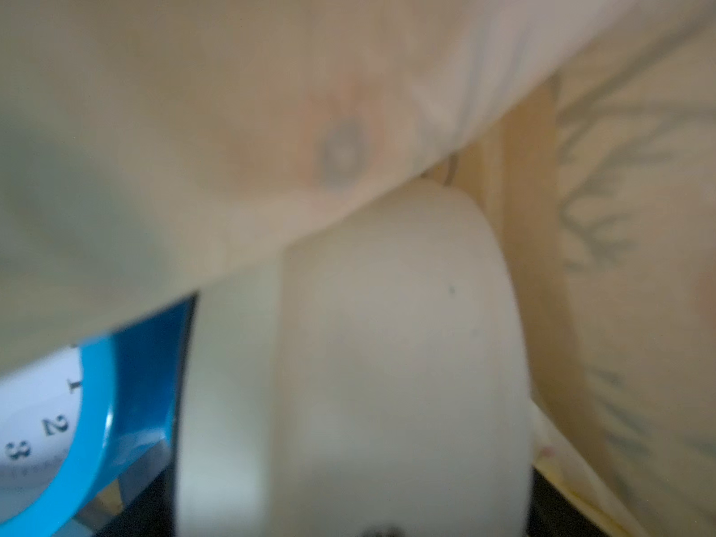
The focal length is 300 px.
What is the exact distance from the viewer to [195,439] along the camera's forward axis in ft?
0.178

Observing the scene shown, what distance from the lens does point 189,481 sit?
5.3cm

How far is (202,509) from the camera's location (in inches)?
2.05

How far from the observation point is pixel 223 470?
53 millimetres

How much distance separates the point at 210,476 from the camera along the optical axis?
0.174ft

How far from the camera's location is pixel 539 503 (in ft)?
0.209

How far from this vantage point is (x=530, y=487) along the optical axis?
0.066 meters
